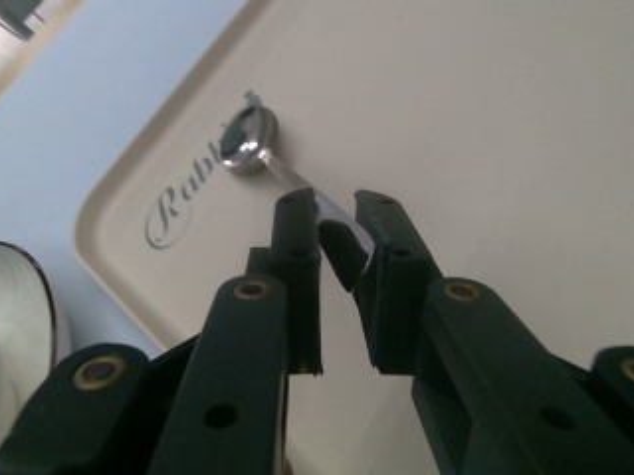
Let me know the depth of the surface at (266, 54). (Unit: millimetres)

Its depth is about 251 mm.

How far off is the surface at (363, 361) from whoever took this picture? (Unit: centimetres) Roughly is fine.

The depth is 16 cm.

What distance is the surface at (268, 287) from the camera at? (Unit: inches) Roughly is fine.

I'd say 3 in.

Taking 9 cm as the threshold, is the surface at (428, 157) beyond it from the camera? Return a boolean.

true

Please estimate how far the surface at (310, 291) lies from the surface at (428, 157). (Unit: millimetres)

That's roughly 118 mm.

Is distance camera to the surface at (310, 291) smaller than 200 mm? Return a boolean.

true

